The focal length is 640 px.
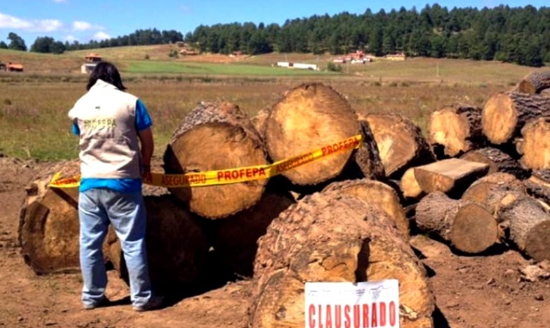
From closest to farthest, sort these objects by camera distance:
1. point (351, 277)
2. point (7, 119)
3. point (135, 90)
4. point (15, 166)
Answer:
point (351, 277), point (15, 166), point (7, 119), point (135, 90)

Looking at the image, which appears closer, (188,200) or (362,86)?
(188,200)

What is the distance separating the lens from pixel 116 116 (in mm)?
5646

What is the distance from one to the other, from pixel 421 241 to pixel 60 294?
424 cm

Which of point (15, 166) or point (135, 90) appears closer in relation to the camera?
point (15, 166)

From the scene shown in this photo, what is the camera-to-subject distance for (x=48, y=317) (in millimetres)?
5788

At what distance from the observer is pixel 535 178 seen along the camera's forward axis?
813 centimetres

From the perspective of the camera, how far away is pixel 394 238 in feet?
14.9

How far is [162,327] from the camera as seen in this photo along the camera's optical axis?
5538 millimetres

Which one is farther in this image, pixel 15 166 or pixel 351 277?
pixel 15 166

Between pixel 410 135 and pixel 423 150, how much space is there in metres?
0.42

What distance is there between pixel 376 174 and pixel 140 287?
2996 mm

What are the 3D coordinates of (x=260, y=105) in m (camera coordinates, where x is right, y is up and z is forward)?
(-0.65, 2.76, 30.48)

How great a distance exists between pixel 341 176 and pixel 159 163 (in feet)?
19.5

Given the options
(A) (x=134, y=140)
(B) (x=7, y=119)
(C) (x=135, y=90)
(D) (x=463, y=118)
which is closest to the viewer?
(A) (x=134, y=140)

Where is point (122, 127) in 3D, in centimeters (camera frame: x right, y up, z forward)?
(-132, 32, 567)

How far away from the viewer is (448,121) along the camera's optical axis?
10399mm

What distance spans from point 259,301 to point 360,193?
2680 mm

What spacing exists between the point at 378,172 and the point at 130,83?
5552 cm

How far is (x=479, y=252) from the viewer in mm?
7355

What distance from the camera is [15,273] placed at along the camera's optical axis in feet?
22.9

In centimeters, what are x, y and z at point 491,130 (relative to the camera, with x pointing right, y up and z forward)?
(336, 52, 984)

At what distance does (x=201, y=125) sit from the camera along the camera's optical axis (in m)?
6.27
